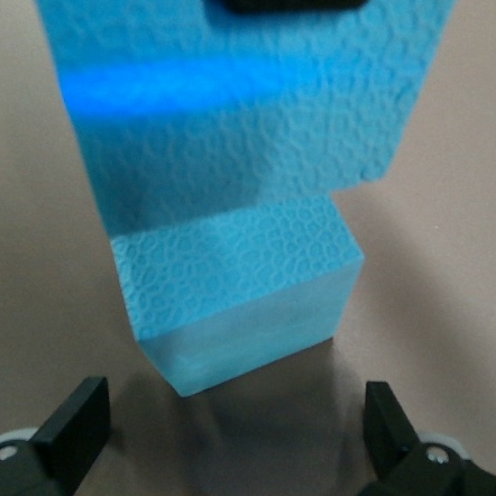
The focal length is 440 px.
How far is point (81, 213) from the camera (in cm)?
19.0
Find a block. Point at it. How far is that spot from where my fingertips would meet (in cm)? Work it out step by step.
Where the fingertips would meet: pixel (241, 391), depth ≈ 16.4 cm
Block: pixel (233, 292), depth ≈ 10.7 cm
Ahead = object depth − fingertip depth = 10.7 − 16.4 = -5.7 cm
Right of the fingertips ≈ 0.2 cm
Down from the fingertips ≈ -4.5 cm
Straight-line distance = √(ahead² + right² + down²) = √((-5.7)² + 0.2² + (-4.5)²) = 7.3 cm
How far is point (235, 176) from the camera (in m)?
0.08
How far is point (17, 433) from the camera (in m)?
0.14
